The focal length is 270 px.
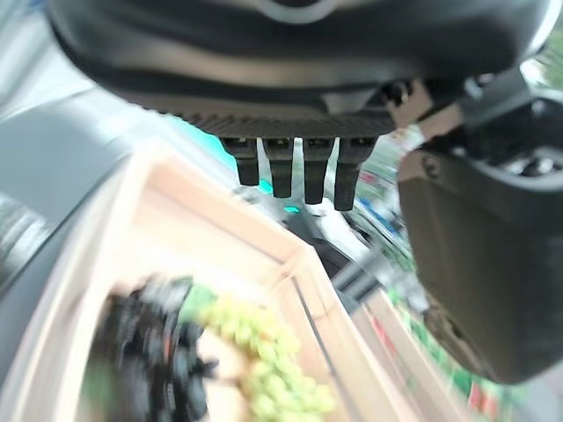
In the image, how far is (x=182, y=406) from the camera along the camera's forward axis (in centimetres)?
21.3

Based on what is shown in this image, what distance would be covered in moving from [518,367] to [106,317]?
288mm

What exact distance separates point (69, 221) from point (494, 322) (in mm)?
462

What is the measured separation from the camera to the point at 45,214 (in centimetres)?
34.8

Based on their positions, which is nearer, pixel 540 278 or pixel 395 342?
pixel 540 278

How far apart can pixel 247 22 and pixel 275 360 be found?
14.67 inches

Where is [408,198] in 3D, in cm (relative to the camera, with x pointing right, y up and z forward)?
(3.2, 0.6, 7.8)

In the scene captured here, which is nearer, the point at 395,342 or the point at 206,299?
the point at 206,299

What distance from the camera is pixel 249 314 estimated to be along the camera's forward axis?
1.212 feet

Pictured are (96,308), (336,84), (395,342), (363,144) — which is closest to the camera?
(336,84)

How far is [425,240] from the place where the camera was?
7.9 cm

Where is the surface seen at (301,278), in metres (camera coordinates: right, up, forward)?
(0.008, -0.108, 0.485)

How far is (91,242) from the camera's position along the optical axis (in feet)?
0.700

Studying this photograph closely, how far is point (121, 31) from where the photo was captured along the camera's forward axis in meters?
0.043

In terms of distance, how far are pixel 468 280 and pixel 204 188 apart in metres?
0.347

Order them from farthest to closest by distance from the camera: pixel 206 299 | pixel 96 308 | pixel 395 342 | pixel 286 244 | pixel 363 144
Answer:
pixel 395 342 → pixel 286 244 → pixel 206 299 → pixel 96 308 → pixel 363 144

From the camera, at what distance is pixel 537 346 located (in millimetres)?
67

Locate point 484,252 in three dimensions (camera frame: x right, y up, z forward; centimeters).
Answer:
(4.5, -0.8, 6.5)

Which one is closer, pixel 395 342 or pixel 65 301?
pixel 65 301

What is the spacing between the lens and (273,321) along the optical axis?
38.0 centimetres

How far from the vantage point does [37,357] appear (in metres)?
0.163

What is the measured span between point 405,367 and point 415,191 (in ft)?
2.162
